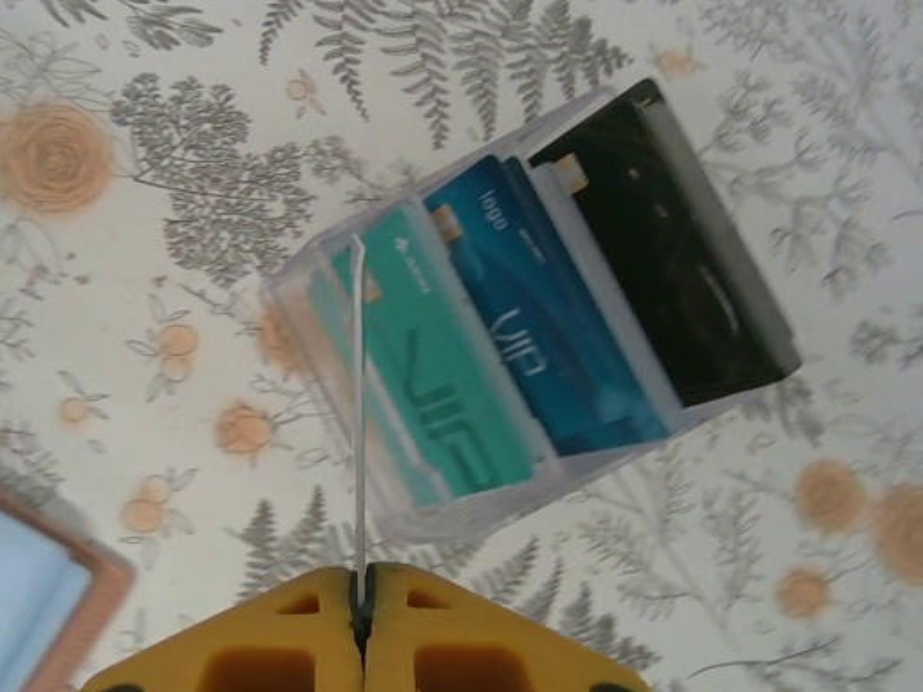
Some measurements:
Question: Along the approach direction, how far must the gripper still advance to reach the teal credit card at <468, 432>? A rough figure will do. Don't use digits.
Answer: twelve centimetres

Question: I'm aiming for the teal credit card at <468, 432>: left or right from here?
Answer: right

